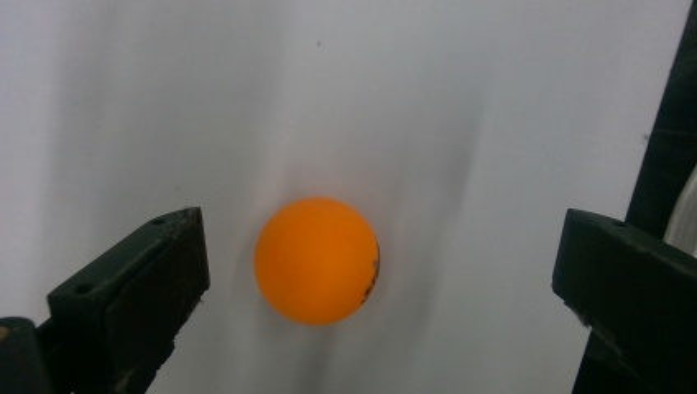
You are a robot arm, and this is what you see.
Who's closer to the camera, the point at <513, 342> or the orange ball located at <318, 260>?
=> orange ball located at <318, 260>
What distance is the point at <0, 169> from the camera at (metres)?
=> 0.130
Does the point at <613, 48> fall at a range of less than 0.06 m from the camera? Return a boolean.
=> False
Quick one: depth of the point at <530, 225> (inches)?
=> 5.5
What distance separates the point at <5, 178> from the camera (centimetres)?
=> 13.1
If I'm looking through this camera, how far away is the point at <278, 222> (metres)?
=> 0.108
